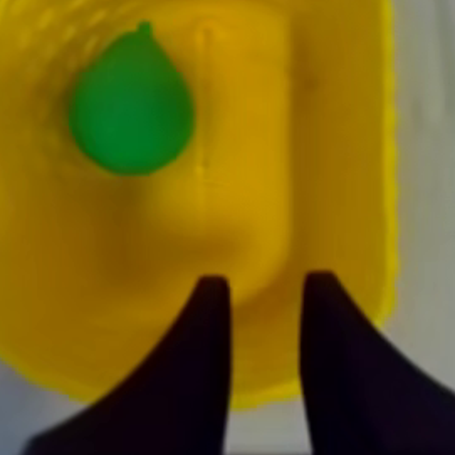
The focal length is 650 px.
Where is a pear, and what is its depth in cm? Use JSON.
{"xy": [131, 103], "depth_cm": 31.9}
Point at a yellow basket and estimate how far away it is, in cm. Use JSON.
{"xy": [12, 277], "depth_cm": 30.1}
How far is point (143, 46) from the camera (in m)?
0.352
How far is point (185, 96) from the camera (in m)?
0.336
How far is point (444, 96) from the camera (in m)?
0.373
